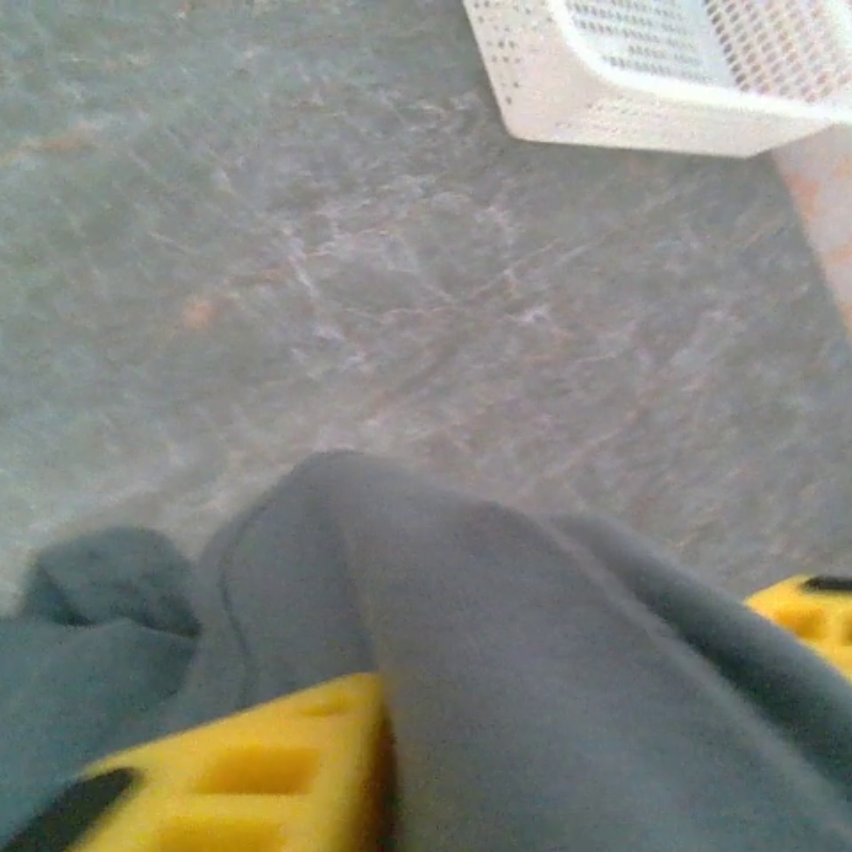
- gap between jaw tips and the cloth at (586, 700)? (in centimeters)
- 2.3 centimeters
